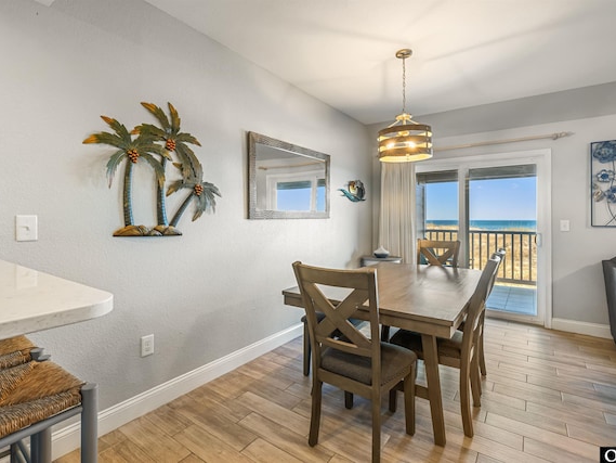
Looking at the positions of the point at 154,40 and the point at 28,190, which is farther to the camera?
the point at 154,40

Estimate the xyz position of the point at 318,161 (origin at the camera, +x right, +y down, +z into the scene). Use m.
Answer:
(0.11, -0.75, 3.51)

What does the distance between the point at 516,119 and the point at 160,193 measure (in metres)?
3.64

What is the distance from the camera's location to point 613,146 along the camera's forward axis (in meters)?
3.13

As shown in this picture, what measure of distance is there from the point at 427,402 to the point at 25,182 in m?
2.49

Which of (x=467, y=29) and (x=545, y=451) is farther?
(x=467, y=29)

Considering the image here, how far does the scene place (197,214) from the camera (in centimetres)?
225

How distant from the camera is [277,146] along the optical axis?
115 inches

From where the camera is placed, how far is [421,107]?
3840 millimetres

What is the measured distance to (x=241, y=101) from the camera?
260cm

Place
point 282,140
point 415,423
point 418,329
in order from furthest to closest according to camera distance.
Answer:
point 282,140 → point 415,423 → point 418,329

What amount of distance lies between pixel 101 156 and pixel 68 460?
1.52 m

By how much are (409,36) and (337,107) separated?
4.98 ft

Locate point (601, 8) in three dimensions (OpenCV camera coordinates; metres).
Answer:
(1.80, -1.37, 2.03)

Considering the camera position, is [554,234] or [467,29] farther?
[554,234]

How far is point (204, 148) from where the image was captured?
2305 millimetres

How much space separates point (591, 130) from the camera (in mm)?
3234

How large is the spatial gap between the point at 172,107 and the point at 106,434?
75.2 inches

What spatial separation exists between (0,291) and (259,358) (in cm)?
227

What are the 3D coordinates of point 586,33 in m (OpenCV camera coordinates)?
(1.93, -1.38, 2.31)

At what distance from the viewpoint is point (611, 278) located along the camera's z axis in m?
2.85

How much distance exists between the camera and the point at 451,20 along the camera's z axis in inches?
84.9

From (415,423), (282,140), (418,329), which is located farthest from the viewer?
(282,140)
